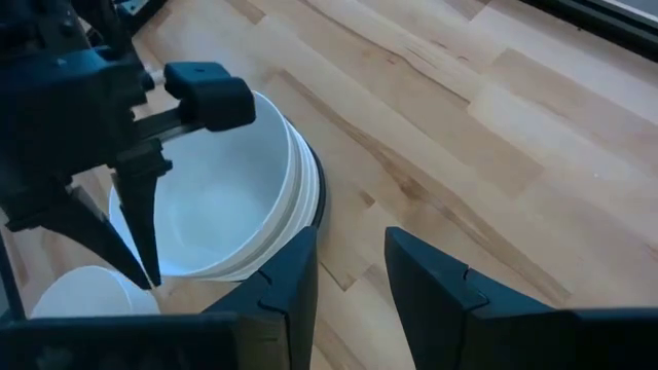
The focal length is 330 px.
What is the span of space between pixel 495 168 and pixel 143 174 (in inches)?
11.90

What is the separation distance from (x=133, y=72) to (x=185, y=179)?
192 millimetres

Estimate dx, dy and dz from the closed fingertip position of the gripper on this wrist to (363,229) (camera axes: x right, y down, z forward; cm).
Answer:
(2.6, 3.0, 24.3)

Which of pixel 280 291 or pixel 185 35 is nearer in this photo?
pixel 280 291

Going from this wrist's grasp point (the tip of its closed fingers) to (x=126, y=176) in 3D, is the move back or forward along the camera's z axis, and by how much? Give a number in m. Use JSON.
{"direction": "forward", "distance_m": 0.064}

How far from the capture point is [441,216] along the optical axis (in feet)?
1.084

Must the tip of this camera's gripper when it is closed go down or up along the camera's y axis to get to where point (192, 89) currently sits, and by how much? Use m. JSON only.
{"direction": "up", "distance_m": 0.070}

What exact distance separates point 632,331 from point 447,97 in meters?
0.362

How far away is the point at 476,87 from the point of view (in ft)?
1.177

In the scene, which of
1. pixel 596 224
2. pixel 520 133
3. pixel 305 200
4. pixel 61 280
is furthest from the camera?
pixel 61 280

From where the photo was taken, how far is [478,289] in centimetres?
6.6

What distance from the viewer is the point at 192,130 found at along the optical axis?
20.2 cm

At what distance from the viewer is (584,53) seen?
13.10 inches

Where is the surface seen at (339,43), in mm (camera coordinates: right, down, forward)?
(15, -182, 436)

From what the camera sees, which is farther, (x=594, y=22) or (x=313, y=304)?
(x=594, y=22)

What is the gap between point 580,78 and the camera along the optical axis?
32.7cm

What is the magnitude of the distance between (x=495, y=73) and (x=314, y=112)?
0.207 m

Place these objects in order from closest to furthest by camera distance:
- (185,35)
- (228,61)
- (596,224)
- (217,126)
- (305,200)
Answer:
1. (217,126)
2. (305,200)
3. (596,224)
4. (228,61)
5. (185,35)

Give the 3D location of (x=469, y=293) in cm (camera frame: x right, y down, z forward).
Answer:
(2.7, 2.1, 6.5)

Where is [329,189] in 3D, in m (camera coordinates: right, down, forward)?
(0.002, 0.007, 0.377)

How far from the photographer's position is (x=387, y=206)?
0.351 meters

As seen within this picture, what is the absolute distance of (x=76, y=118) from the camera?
0.438 ft

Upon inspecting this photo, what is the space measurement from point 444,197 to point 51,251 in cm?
55.2

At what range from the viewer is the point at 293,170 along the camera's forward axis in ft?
0.808

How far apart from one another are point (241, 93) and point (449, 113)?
24.4 cm

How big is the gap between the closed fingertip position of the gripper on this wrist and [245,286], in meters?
0.051

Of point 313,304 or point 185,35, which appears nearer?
point 313,304
